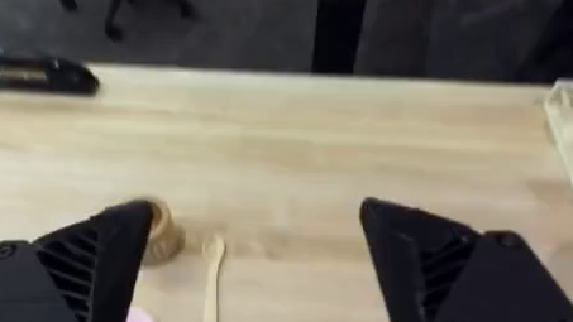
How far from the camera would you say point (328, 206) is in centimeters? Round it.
Roughly 54 centimeters.
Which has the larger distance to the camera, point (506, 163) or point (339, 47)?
Point (339, 47).
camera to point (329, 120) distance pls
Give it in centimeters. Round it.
Roughly 64 centimeters.
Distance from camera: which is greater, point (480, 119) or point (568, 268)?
Point (480, 119).
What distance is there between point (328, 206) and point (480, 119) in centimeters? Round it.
Roughly 26 centimeters.
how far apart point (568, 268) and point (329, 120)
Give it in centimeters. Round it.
Roughly 32 centimeters.
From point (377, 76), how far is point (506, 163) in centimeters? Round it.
Roughly 154 centimeters.
